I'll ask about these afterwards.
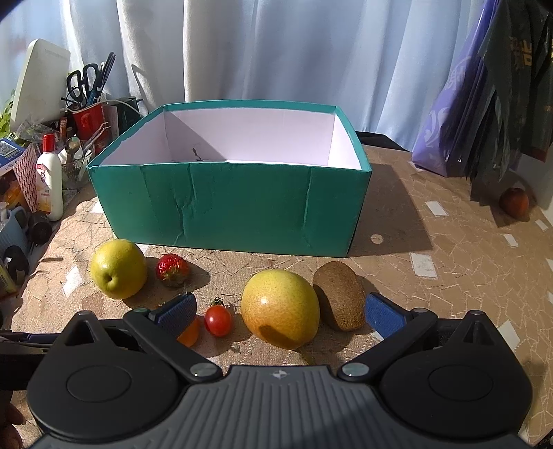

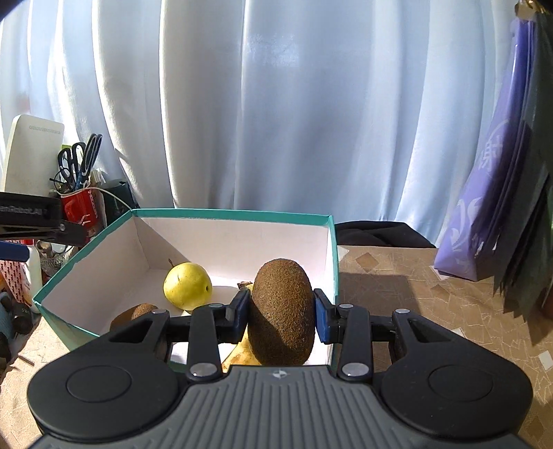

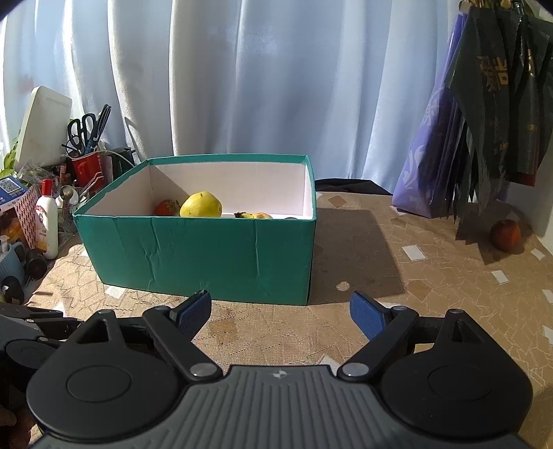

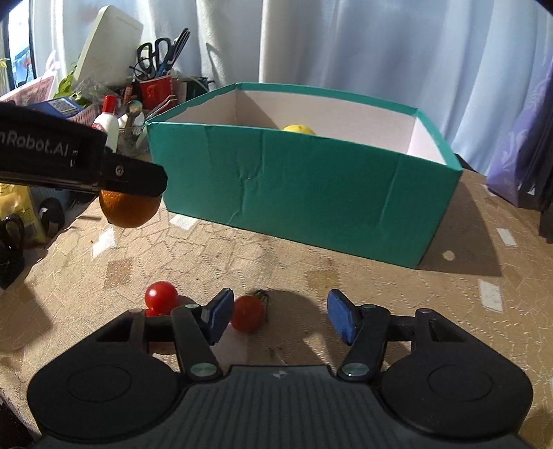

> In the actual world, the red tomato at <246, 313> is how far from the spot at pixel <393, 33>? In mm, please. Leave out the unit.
561
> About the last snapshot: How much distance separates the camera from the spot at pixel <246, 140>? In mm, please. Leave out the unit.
193
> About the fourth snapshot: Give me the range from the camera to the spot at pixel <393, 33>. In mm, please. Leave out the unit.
367
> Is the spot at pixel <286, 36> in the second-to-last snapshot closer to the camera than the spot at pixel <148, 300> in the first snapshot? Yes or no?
no
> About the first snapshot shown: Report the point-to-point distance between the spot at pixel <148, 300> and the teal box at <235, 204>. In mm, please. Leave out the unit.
132
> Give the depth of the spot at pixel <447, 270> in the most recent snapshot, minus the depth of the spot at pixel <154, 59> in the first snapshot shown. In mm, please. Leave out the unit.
-182
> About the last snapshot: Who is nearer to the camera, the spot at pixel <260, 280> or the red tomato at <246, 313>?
red tomato at <246, 313>
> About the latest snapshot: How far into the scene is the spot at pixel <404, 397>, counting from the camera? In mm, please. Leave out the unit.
43
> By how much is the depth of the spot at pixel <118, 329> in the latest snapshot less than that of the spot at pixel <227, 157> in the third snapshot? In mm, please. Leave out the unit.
329
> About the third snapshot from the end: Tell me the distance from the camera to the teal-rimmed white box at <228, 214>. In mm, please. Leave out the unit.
314
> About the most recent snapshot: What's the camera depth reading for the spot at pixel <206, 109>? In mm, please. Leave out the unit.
306
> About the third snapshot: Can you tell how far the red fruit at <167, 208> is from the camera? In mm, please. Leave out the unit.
426
